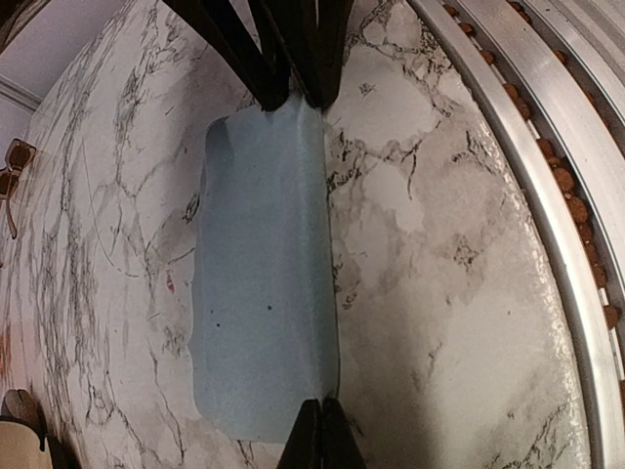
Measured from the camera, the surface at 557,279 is 8 cm away.
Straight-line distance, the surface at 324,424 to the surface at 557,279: 8 cm.
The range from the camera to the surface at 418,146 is 11 cm.
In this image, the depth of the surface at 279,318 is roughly 11 cm.
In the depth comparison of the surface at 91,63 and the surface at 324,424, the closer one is the surface at 324,424.
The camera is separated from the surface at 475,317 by 9 cm.
